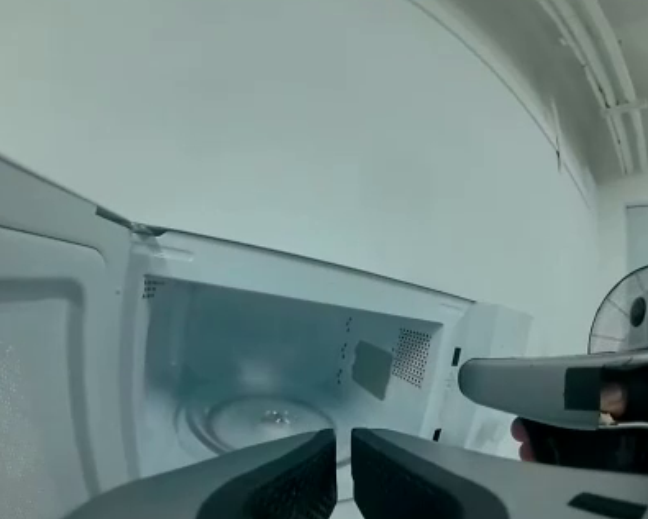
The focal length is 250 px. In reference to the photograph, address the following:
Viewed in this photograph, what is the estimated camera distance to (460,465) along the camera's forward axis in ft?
0.17

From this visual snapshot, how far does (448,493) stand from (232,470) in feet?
0.22

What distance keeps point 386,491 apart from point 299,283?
0.16 m

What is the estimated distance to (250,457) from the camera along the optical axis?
67 millimetres

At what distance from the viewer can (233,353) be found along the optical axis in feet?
1.31

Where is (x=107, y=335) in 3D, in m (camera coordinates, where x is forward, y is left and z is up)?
(0.118, 0.131, -0.039)

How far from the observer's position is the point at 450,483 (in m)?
0.05

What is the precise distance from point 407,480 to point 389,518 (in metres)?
0.03

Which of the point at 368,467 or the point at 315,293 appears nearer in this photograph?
the point at 368,467

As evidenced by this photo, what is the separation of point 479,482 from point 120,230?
0.20 metres

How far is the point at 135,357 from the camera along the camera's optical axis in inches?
5.83

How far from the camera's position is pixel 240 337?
41.0 cm

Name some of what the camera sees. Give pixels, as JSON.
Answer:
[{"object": "glass turntable plate", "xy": [248, 421]}]

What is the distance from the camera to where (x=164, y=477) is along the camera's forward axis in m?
0.05

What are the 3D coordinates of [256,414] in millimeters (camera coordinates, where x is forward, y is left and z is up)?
(304, 100, -218)

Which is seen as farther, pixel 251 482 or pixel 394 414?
pixel 394 414

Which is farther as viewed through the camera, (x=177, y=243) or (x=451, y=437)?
(x=451, y=437)

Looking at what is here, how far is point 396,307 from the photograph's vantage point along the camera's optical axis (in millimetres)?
241
